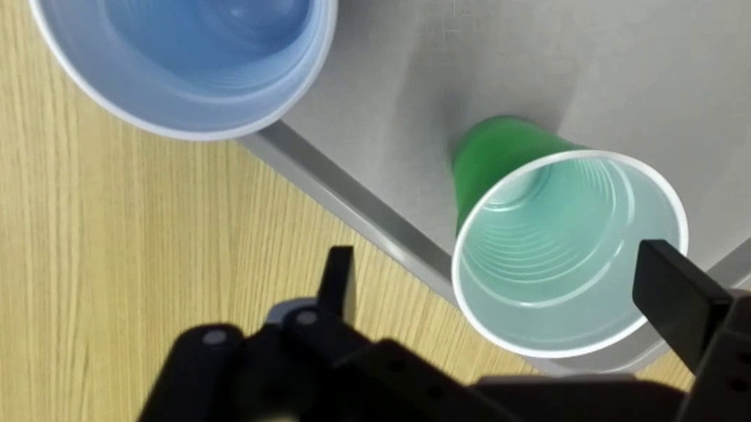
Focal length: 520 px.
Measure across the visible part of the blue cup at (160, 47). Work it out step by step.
Actual size ≈ 8.8 cm
Endpoints: (50, 47), (329, 47)
Size in the image = 329 - 50 = 279 px
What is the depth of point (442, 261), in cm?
33.3
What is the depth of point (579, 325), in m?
0.231
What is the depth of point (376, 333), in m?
0.364
